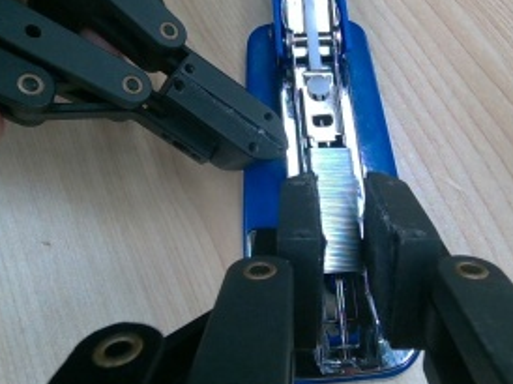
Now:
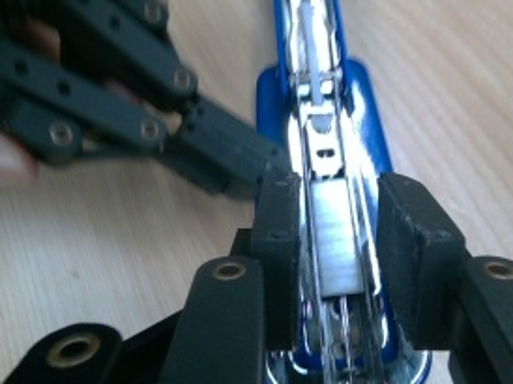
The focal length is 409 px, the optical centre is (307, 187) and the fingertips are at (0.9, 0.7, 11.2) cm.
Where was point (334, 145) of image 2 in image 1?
[331, 111]
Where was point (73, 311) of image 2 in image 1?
[45, 282]
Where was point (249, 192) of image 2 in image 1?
[240, 159]
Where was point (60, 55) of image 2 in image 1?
out of view
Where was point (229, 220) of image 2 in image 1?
[215, 187]
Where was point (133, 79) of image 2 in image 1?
[113, 28]
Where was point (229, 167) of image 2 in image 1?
[219, 131]
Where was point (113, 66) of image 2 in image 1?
[90, 11]
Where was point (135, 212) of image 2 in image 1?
[113, 177]
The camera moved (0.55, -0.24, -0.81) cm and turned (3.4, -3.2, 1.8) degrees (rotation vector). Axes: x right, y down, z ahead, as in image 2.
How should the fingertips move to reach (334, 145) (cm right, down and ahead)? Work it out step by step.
Same point in image 1: (331, 111)
Lens distortion: small
Without the rotation = (331, 111) rotated by (-3.4, 3.2, -1.8) degrees = (352, 135)
Parallax in x = 352 − 334 = 18 px
Pixels from centre = 352 − 307 = 45 px
Depth = (focal length × move right − pixels from centre × move ahead) ÷ parallax = (409 × 0.55 − 45 × (-0.81)) ÷ 18 = (224.95 − (-36.45)) ÷ 18 = 261.4 ÷ 18 = 14.5 cm
Right of the camera = (x − centre x) × depth ÷ focal length = (334 − 307) × 14.5 ÷ 409 = 1.0 cm
Down from the camera = (y − centre y) × depth ÷ focal length = (145 − 187) × 14.5 ÷ 409 = -1.5 cm
Offset = (right, down, depth) − fingertips = (1.0, -1.5, 14.5) − (0.9, 0.7, 11.2) = (0.1, -2.2, 3.3) cm
Between the fingers? no
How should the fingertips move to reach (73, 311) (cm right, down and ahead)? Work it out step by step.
Same point in image 1: (45, 282)
Lens distortion: small
Without the rotation = (45, 282) rotated by (-3.4, 3.2, -1.8) degrees = (76, 312)
Parallax in x = 76 − 73 = 3 px, too small to triangulate
Depth by eye ≈ 15.2 cm
Right of the camera = (x − centre x) × depth ÷ focal length = (73 − 307) × 15.2 ÷ 409 = -8.7 cm
Down from the camera = (y − centre y) × depth ÷ focal length = (311 − 187) × 15.2 ÷ 409 = 4.6 cm
Offset = (right, down, depth) − fingertips = (-8.7, 4.6, 15.2) − (0.9, 0.7, 11.2) = (-9.6, 3.9, 4.0) cm
Between the fingers? no
